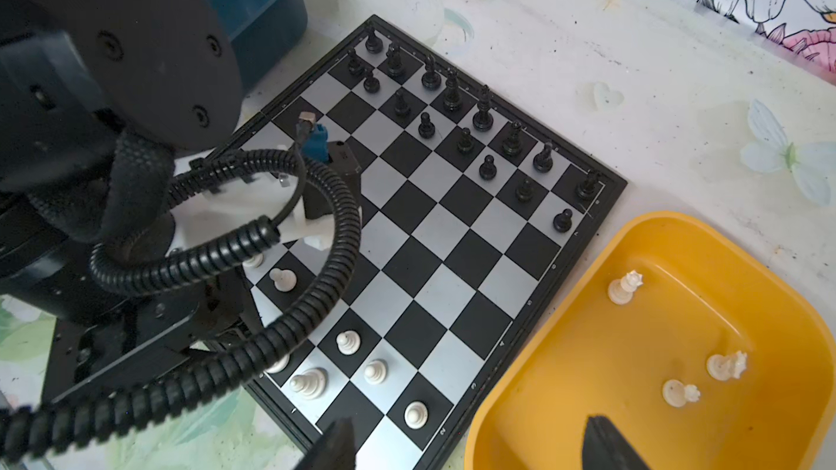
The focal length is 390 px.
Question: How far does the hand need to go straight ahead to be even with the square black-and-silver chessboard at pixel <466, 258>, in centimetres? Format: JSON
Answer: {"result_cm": 21.5}

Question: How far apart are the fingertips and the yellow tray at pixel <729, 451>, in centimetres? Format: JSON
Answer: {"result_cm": 29.1}

